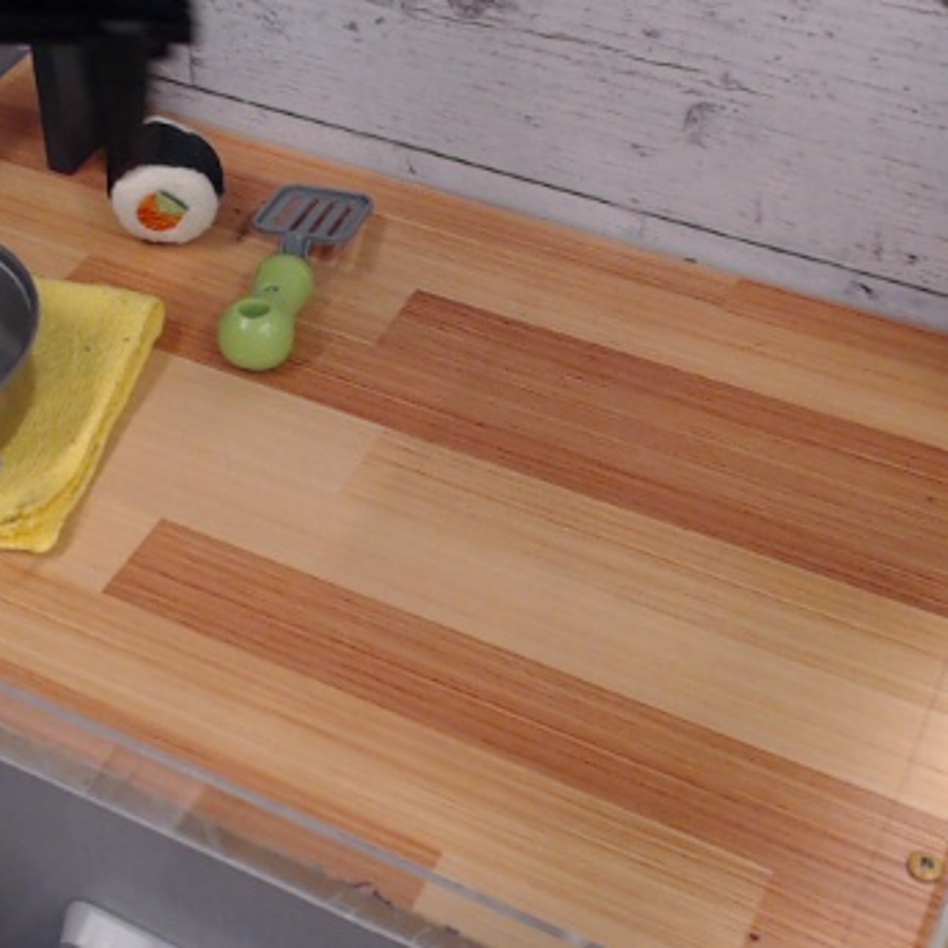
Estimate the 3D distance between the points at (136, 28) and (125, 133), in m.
0.03
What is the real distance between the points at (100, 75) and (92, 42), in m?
0.01
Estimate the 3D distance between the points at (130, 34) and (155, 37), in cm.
1.3
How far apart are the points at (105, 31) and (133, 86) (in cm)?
1.7
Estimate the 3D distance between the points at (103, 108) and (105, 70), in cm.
1.3
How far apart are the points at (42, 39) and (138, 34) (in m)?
0.03
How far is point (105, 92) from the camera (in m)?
0.42
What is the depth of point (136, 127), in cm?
43.0
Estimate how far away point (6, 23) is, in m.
0.41
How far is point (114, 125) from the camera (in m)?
0.43
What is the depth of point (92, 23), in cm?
40.9
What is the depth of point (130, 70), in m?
0.41
